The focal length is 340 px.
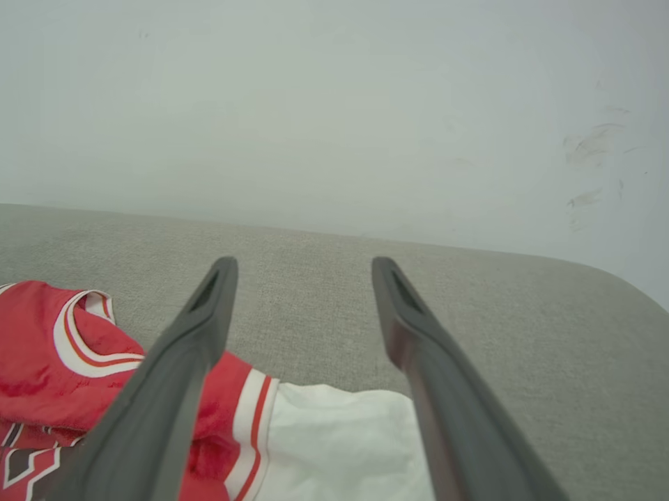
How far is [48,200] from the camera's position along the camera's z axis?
0.705 m

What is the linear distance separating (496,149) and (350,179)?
23.9 cm

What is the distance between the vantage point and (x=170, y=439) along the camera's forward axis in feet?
0.196

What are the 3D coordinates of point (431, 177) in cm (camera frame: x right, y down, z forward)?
(16.6, -12.7, 60.2)

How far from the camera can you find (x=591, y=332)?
1.066 feet

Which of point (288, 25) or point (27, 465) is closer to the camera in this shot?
point (27, 465)

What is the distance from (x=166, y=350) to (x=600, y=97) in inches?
26.46

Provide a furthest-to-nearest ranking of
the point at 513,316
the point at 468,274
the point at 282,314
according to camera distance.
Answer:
the point at 468,274
the point at 513,316
the point at 282,314

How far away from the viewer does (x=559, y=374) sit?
0.277 m

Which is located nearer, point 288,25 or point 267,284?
point 267,284

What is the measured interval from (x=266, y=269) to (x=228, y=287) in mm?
267

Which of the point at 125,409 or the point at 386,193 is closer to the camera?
the point at 125,409

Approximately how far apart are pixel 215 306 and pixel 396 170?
0.556 meters

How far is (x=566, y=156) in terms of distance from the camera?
567mm

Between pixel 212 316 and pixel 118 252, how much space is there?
1.181ft

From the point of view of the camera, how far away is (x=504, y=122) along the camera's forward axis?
21.70 inches

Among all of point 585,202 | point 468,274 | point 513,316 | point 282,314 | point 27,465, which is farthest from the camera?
point 585,202

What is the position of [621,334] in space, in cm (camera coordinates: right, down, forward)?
(26.3, 7.7, 32.8)

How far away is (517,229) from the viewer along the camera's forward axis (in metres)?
0.632

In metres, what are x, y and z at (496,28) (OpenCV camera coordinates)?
(0.230, -0.317, 0.492)

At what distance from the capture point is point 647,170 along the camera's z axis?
566mm

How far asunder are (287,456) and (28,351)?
205 mm

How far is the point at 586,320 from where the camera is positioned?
0.341m
